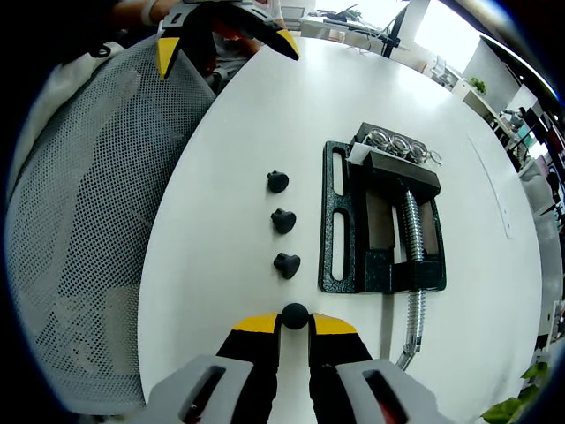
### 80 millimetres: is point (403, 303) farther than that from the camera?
yep

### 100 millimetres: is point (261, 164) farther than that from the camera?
yep

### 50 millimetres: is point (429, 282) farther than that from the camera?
yep

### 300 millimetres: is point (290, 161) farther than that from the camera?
nope

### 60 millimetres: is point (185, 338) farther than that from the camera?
yep

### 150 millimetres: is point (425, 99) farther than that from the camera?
yep

